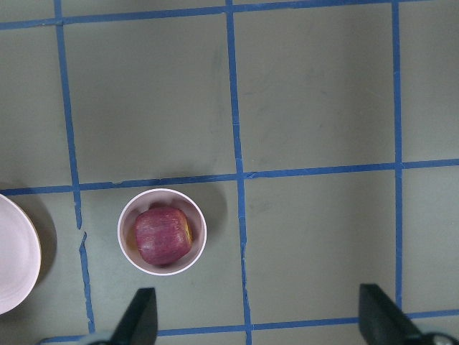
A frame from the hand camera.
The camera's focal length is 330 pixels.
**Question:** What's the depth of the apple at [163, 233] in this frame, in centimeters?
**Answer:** Somewhere near 44.0cm.

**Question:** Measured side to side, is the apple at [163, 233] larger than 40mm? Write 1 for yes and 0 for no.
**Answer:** 1

